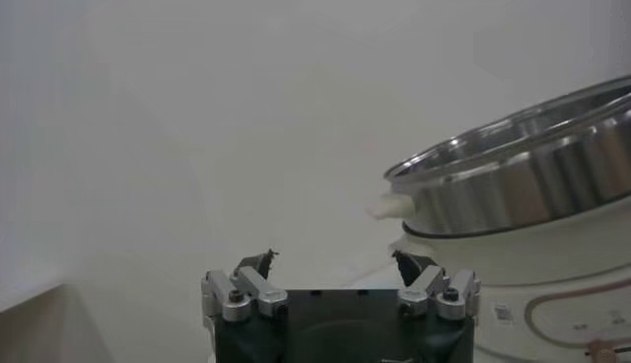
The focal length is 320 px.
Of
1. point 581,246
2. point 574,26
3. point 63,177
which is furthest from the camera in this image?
point 574,26

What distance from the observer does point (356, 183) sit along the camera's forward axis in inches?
26.65

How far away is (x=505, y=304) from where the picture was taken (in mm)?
298

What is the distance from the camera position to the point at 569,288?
26.7cm

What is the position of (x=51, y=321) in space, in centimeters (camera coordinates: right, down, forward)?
(-54.0, 27.6, 64.9)

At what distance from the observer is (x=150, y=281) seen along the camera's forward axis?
2.155ft

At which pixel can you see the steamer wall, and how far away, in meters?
(523, 178), 0.261 meters

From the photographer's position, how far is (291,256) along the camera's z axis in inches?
26.69

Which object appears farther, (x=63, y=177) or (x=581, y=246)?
(x=63, y=177)

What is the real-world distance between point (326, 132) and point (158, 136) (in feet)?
1.097

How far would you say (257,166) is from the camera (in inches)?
25.82

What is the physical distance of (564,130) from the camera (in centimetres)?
24.6

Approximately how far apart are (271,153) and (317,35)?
0.254 m

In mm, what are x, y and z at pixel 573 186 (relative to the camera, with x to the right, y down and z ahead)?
(198, 2, 249)

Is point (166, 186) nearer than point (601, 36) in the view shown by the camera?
Yes

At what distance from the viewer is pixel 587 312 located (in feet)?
0.861

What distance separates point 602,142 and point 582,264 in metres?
0.098

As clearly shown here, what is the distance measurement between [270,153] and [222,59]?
20.5 cm
